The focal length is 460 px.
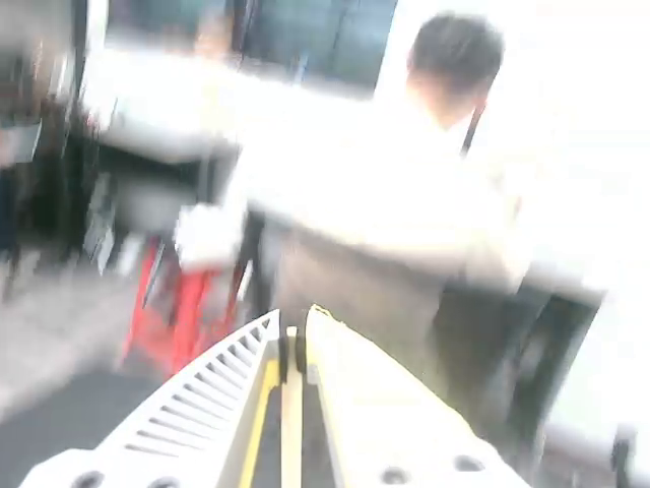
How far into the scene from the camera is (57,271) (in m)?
2.098

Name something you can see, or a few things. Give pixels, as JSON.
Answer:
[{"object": "wooden chopstick", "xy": [291, 408]}]

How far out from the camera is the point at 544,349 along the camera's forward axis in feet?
5.646

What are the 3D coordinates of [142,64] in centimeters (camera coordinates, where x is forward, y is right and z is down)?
(201.5, -74.3, -75.5)

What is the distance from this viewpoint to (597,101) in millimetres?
1574

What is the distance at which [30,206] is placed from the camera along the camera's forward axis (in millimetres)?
1971

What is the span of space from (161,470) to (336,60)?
233.3 cm

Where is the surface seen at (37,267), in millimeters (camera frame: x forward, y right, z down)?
(2058, -1228, 131)

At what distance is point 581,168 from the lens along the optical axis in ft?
5.287

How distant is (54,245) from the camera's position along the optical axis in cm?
209.8

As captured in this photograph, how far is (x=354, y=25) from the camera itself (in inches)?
84.80

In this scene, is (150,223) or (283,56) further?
(283,56)

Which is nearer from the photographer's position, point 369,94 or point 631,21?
point 631,21

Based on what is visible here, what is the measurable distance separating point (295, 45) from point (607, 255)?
165.3cm

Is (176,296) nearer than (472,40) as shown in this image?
No

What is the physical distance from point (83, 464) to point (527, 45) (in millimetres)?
1918

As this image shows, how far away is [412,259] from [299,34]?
1899 millimetres

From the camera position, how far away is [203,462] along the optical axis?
7.7 centimetres
